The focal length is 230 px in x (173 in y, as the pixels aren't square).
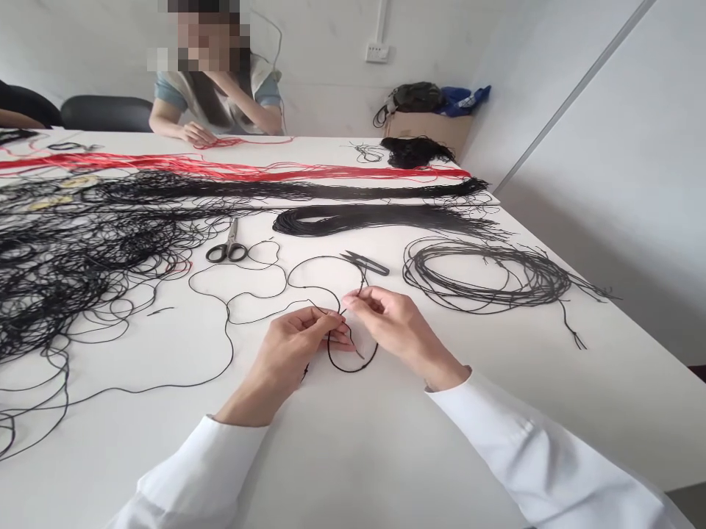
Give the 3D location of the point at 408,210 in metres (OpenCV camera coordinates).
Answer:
(0.126, -0.164, 0.531)

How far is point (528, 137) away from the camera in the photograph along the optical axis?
4.114 ft

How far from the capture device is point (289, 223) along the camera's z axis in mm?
462

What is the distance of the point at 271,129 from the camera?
2.972 ft

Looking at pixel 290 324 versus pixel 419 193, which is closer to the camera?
pixel 290 324

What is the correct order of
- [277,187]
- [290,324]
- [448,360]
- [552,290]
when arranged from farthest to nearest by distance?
[277,187]
[552,290]
[290,324]
[448,360]

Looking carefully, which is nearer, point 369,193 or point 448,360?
point 448,360

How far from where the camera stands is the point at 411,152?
776 mm

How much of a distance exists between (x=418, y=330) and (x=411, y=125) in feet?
5.819

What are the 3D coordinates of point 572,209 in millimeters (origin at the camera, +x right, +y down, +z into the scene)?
(883, -293, 921)

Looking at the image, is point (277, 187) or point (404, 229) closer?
point (404, 229)

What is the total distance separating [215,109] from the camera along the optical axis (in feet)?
2.849

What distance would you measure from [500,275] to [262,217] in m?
0.483

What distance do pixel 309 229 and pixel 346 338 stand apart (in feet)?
0.952

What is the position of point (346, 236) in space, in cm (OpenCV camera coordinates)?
(-1.2, -7.2, 45.7)

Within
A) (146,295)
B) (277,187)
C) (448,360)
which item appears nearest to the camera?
(448,360)

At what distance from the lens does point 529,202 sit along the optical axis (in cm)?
111.8

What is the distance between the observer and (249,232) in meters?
0.457

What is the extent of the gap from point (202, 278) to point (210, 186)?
34.1 centimetres

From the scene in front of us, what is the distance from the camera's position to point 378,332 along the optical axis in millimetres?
234

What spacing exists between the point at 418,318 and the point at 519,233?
421 millimetres

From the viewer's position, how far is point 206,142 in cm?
72.0

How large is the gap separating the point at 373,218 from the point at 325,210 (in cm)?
10.5
